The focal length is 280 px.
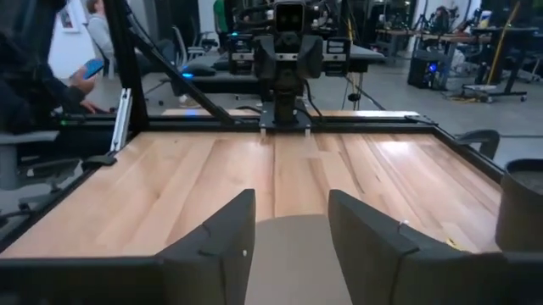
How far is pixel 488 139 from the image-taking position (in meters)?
0.579

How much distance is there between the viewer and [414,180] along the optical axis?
485 millimetres

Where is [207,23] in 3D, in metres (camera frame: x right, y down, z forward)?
(-1.061, -2.234, 4.671)

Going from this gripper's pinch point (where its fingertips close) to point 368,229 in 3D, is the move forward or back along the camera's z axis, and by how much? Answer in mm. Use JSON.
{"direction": "back", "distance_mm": 35}

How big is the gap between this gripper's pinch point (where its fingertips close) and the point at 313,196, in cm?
34.4

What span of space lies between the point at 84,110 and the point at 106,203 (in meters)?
0.442

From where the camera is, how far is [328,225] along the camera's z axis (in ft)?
1.243

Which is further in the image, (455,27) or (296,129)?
(455,27)

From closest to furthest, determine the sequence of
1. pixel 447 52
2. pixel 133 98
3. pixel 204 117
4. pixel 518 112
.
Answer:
pixel 133 98 < pixel 204 117 < pixel 518 112 < pixel 447 52

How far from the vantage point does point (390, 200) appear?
0.433 meters

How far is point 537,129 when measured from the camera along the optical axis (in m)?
2.956

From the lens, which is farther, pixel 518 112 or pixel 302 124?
pixel 518 112

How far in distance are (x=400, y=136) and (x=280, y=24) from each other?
1.358ft

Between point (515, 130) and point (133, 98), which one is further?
point (515, 130)

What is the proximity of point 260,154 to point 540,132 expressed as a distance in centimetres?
369.8

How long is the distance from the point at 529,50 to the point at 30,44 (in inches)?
216.43

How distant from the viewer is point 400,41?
15.919 ft

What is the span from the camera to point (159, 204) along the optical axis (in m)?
0.423

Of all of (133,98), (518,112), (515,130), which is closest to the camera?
(133,98)

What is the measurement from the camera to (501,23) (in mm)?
3853

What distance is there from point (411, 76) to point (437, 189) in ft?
16.124

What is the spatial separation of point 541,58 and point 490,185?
18.566 ft

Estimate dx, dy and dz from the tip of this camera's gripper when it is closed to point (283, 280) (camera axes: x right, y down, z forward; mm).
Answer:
(5, 120, 192)

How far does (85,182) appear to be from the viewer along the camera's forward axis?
1.569ft

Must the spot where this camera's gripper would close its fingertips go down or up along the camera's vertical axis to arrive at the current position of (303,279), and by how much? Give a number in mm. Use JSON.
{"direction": "down", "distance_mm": 119}

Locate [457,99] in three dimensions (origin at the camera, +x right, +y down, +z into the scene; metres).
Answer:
(2.747, -0.800, 3.986)

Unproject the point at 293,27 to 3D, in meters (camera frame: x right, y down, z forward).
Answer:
(0.037, -0.194, 0.420)
